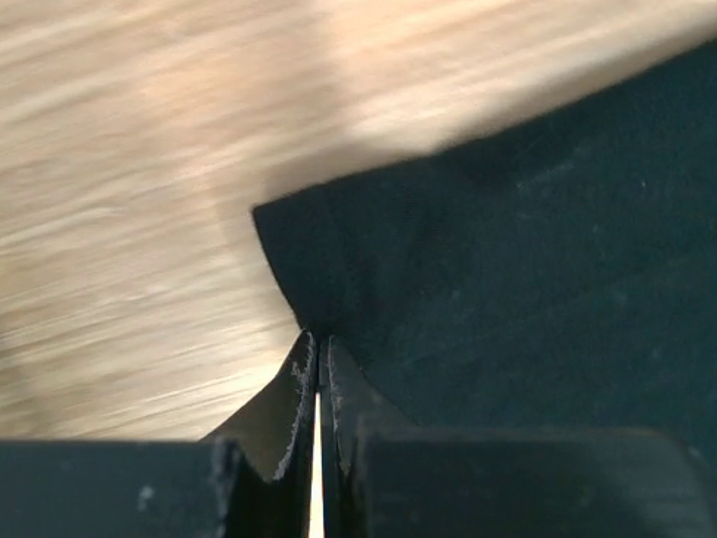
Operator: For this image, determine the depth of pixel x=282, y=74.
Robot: roughly 15.6 centimetres
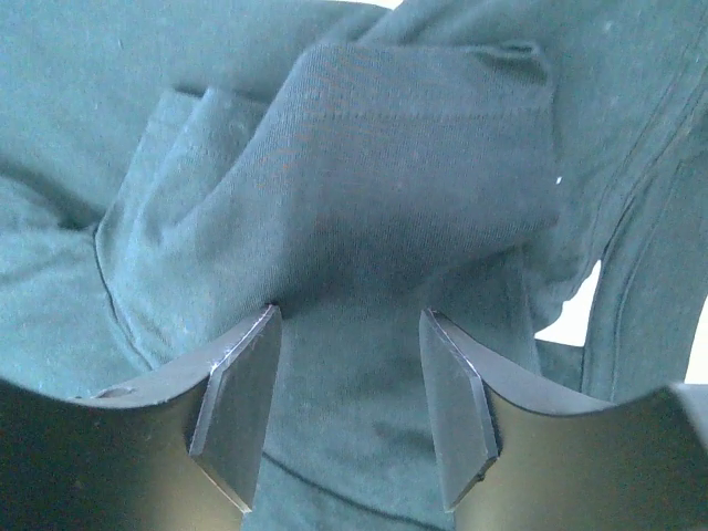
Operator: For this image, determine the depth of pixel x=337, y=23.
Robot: roughly 14.9 centimetres
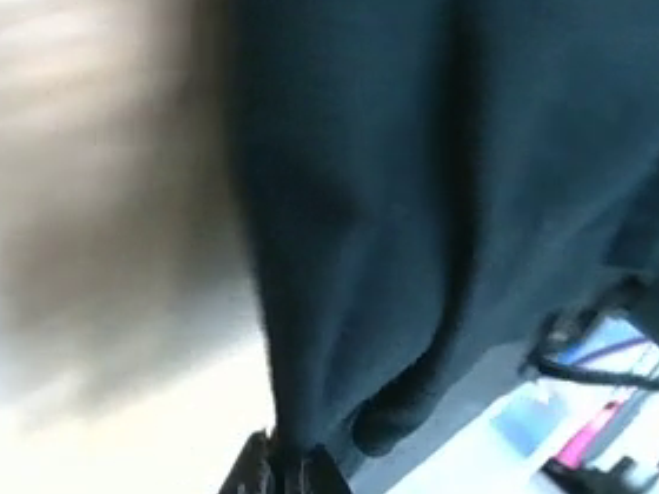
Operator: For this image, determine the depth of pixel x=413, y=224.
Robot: roughly 17.9 centimetres
